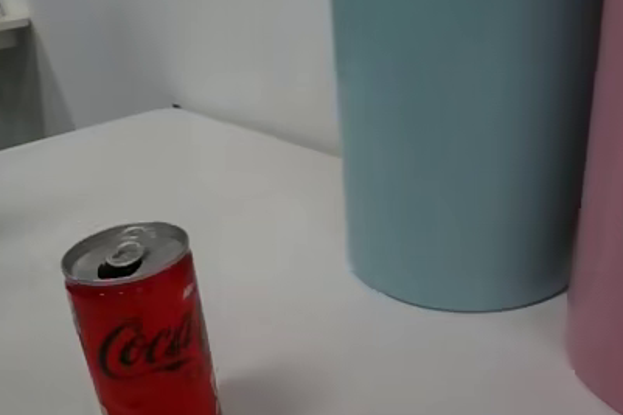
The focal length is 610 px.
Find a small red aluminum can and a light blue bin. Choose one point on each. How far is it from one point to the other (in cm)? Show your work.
Small red aluminum can: pixel (143, 350), depth ≈ 23.9 cm
Light blue bin: pixel (471, 84), depth ≈ 29.5 cm
Offset in the image plane ≈ 19.3 cm
Depth offset = 29.5 - 23.9 = 5.6 cm
Straight-line distance = sqrt(offset in the image plane^2 + depth offset^2) = sqrt(19.3^2 + 5.6^2) = 20.1 cm
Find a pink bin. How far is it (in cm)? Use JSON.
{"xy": [603, 257], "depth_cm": 26.5}
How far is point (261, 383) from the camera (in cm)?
32.5
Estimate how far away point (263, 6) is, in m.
0.67
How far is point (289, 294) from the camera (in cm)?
40.2
